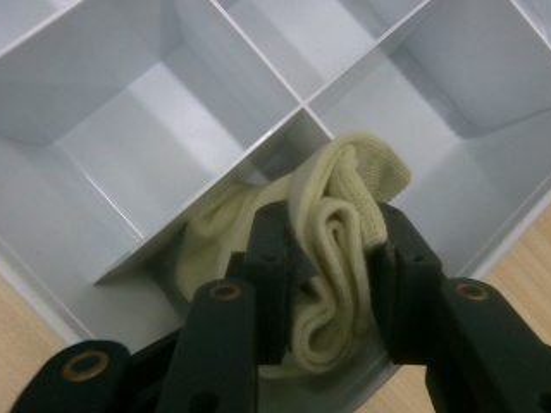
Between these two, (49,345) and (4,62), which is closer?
(4,62)

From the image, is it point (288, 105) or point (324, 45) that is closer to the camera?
point (288, 105)

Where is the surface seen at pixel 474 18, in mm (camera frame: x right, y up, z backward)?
(74, 70, -135)

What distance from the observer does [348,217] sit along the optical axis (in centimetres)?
8.4

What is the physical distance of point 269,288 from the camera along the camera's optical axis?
0.234ft

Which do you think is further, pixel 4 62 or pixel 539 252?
pixel 539 252

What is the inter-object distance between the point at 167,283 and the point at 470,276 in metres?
0.11

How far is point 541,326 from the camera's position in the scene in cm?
17.5

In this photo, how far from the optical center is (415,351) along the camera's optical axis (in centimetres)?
7.3

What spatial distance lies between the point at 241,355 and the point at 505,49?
145 mm

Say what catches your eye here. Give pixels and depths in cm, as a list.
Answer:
- tray (11,233): 8.5 cm
- folded pale yellow sock (338,233): 8.5 cm

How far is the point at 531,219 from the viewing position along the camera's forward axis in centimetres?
9.2

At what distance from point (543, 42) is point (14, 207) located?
16.8cm

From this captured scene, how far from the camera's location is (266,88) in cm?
12.3

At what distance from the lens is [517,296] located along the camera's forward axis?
0.572 ft

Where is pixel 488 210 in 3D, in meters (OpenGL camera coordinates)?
(0.064, -0.001, -0.110)

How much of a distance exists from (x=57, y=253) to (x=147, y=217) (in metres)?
0.06

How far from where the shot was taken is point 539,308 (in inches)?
6.90
